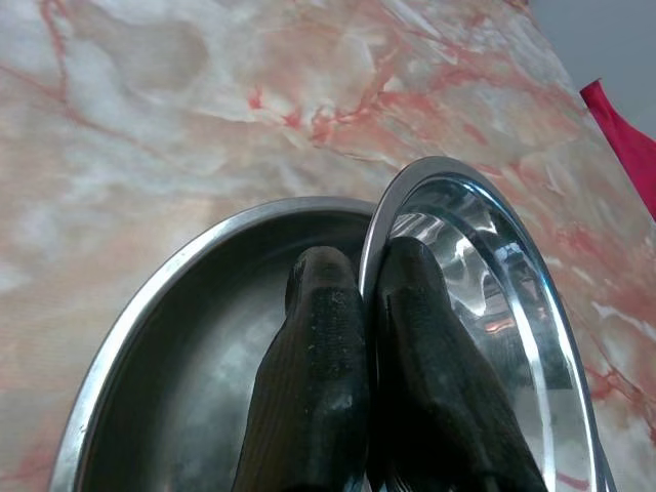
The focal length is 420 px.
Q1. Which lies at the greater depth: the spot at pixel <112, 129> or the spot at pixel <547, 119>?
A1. The spot at pixel <547, 119>.

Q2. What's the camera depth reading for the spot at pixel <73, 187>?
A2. 15.3 cm.

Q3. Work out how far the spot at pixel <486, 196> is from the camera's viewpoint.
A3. 16.1 cm.

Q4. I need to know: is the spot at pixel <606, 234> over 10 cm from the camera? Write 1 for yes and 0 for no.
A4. 1

